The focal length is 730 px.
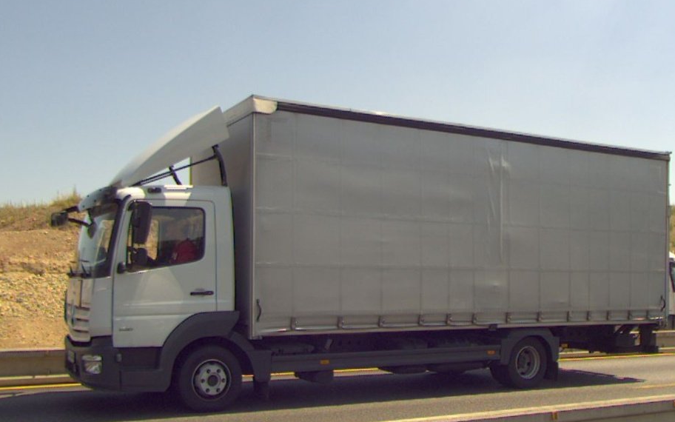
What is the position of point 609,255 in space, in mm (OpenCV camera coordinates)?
(4255, 661, 11256)

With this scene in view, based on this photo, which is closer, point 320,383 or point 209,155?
point 209,155

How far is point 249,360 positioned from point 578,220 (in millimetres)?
5470

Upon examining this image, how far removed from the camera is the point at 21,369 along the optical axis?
10338mm

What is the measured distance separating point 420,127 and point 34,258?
31945 mm

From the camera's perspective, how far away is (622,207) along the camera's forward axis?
37.7 feet

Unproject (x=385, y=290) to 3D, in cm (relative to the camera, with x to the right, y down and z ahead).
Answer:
(63, 98, 933)

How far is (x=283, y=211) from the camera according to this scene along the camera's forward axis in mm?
9206

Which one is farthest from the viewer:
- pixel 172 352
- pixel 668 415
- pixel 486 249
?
pixel 486 249

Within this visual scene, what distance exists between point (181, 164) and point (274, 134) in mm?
1265

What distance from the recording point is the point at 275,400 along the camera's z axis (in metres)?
8.58

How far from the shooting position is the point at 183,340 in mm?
8378

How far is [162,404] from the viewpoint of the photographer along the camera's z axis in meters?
8.36

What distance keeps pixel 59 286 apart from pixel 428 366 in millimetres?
28088

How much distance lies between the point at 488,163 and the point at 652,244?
361 cm

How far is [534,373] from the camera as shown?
36.1 feet

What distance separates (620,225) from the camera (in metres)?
11.5

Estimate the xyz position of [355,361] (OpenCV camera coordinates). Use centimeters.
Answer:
(24, 184, 918)

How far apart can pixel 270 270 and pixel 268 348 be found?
35.4 inches

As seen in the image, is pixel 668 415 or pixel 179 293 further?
pixel 179 293

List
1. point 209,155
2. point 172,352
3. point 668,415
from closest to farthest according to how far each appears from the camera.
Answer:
point 668,415
point 172,352
point 209,155

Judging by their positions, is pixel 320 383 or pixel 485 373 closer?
pixel 320 383

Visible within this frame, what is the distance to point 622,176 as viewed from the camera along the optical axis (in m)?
11.6
